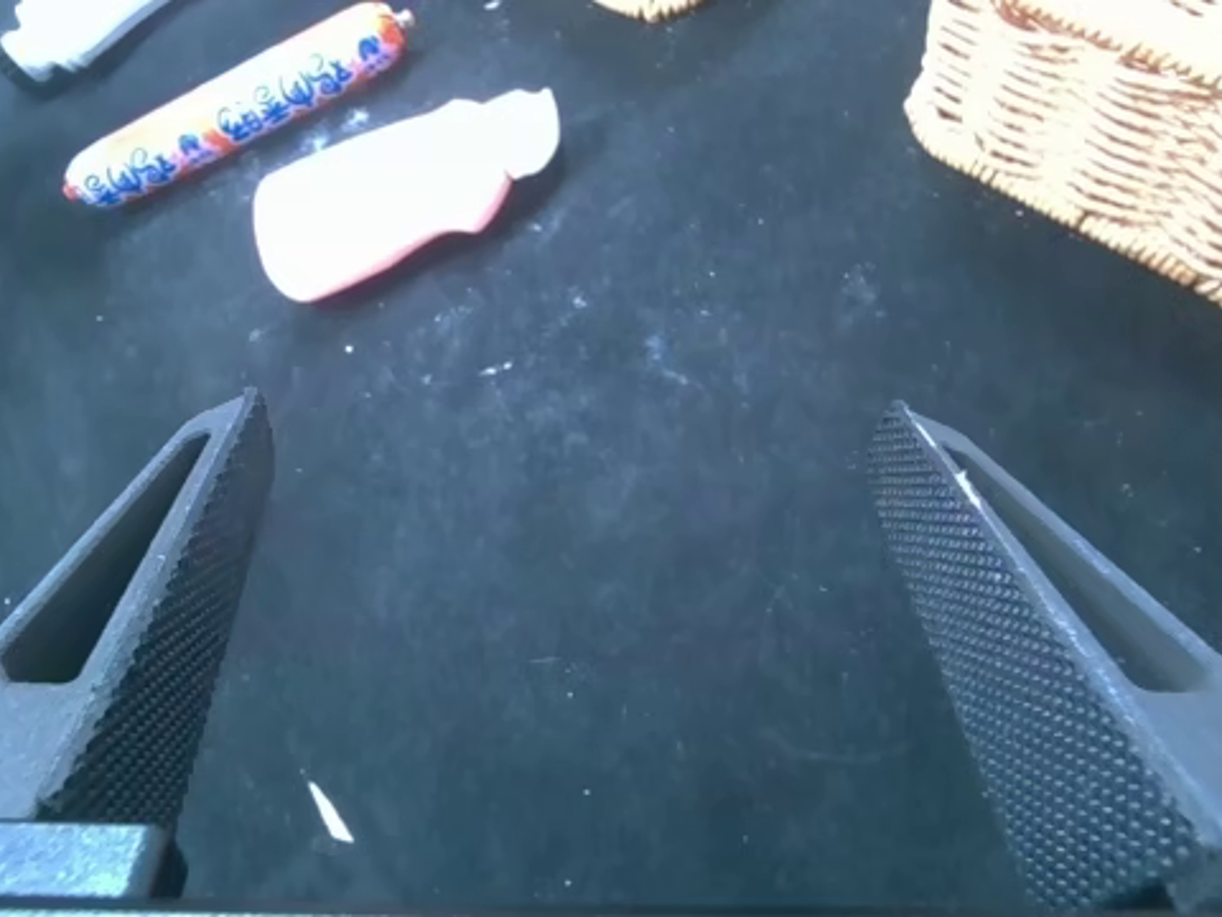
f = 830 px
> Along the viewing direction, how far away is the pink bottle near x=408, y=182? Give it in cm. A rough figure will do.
29 centimeters
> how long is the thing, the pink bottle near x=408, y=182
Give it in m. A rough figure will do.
0.12 meters
